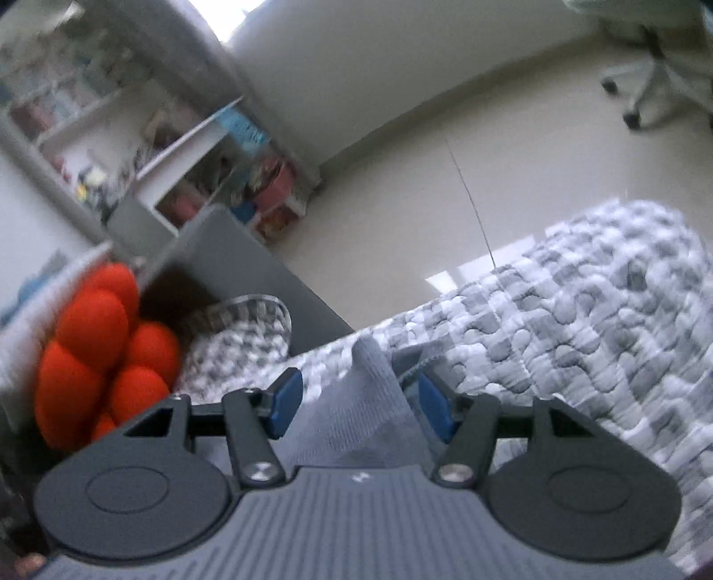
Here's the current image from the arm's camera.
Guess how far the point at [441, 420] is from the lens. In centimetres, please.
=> The point at [441, 420] sits about 8.8cm away.
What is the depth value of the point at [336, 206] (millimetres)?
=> I'd say 1615mm.
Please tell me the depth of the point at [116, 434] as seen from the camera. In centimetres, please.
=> I'd say 5.7cm.
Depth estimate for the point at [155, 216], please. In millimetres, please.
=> 964mm or so.
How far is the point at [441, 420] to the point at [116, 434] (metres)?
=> Best guess: 0.086m.
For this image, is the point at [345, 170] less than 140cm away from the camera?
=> no
